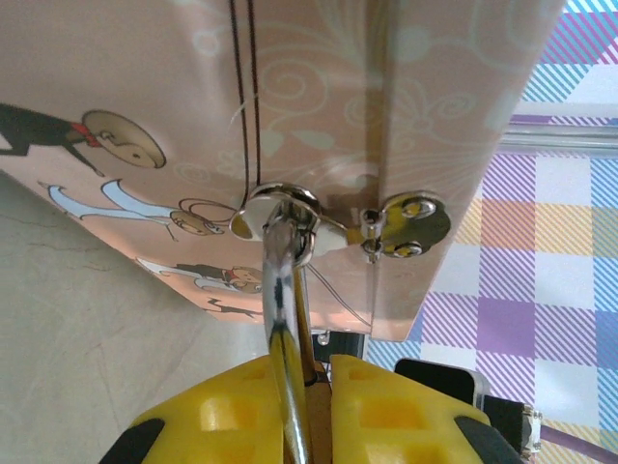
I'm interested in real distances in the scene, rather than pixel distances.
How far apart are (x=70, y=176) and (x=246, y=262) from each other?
1.91 inches

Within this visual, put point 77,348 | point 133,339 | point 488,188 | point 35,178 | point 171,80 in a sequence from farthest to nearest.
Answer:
point 488,188 → point 133,339 → point 77,348 → point 35,178 → point 171,80

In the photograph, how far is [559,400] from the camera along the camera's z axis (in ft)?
1.906

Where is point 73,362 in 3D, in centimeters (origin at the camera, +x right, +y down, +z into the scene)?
(-6.6, 3.7, 10.7)

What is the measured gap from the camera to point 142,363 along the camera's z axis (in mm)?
141

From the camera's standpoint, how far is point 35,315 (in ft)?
0.307

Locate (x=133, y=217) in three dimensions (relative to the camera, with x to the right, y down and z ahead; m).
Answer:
(-0.040, -0.004, 0.089)

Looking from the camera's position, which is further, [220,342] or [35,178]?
[220,342]

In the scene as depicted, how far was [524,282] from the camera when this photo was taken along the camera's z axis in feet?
2.074

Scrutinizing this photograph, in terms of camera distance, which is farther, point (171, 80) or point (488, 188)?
point (488, 188)

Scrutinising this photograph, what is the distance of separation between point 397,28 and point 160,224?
0.069 m

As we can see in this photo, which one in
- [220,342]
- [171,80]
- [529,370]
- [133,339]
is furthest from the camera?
[529,370]

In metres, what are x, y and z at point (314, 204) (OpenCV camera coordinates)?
(0.002, -0.006, 0.073)

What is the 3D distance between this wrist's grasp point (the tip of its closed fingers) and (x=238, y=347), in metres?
0.159

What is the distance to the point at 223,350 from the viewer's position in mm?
216

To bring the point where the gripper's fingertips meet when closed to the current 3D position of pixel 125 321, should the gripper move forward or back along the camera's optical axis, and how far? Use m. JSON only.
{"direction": "forward", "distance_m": 0.035}

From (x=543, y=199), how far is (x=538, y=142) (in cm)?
10.3

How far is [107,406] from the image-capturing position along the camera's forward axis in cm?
12.3

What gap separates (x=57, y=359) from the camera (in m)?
0.102

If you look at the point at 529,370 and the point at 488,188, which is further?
the point at 488,188

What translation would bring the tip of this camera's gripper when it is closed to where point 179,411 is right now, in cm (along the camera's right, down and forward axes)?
(-2.2, -0.4, -2.7)

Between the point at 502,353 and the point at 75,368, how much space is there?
65.5 cm

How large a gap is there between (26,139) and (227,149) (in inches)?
1.47

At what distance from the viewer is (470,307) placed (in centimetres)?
63.7

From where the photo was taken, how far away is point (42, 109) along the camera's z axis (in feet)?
0.200

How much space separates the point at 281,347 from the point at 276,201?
0.087ft

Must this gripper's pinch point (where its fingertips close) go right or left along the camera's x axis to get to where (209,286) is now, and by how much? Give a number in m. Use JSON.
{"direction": "left", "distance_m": 0.034}
